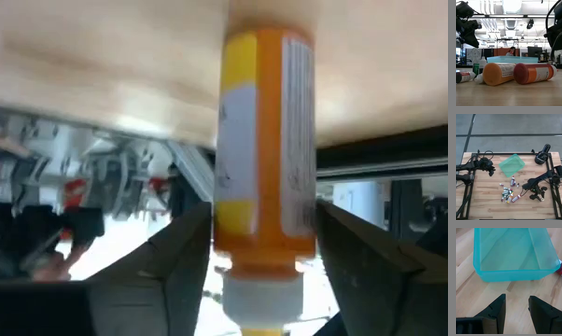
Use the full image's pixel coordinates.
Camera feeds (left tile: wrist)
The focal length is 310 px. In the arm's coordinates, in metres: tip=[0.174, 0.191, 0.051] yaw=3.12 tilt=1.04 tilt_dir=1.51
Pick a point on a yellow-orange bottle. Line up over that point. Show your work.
Yellow-orange bottle: pixel (266, 140)
Where the gripper would land: (279, 53)
Gap right in the picture ≈ -0.004 m
Gap up in the picture ≈ 0.021 m (measured in the arm's xy plane; from this camera angle, the point appears below the landing spot)
Picture right, in the arm's axes = (cos(yaw), sin(yaw)) = (cos(3.12), sin(3.12)) = (-1.000, 0.022)
Picture up, in the arm's axes = (-sin(yaw), cos(yaw)) = (-0.022, -1.000)
Move = gap right × picture right + gap up × picture up = -0.004 × (-1.000, 0.022) + 0.021 × (-0.022, -1.000) = (0.004, -0.021) m
Goal = tip + move = (0.174, 0.191) + (0.004, -0.021) = (0.178, 0.170) m
Distance to move = √(0.004² + (-0.021)²) = 0.021 m
Lined up to begin with (within 0.02 m)? 0.021 ≥ 0.02, so no
